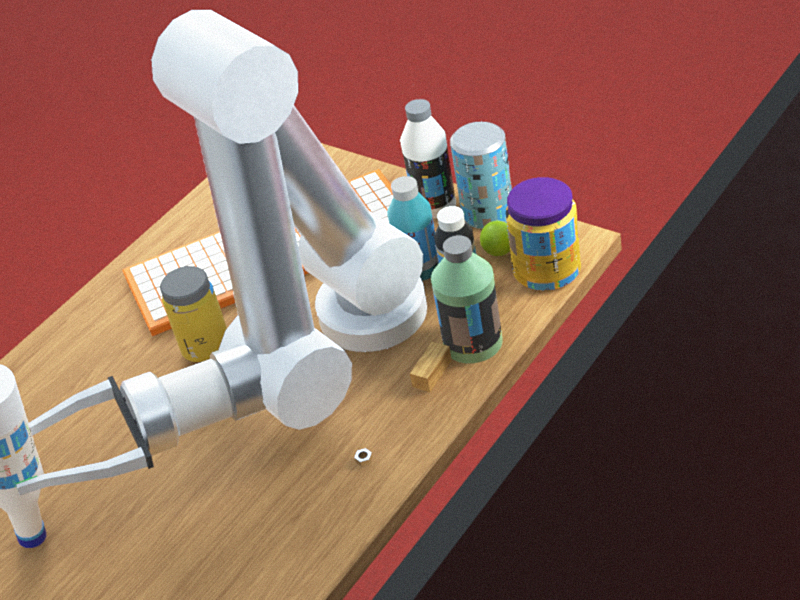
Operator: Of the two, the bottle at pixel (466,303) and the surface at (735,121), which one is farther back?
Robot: the surface at (735,121)
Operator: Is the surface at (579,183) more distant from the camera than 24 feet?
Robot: no
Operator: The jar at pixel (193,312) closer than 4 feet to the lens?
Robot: no
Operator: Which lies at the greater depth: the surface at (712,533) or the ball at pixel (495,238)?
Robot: the ball at pixel (495,238)
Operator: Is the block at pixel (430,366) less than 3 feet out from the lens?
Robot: no
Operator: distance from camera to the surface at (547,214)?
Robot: roughly 5.0 feet
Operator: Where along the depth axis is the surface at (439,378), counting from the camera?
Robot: roughly 5.0 feet
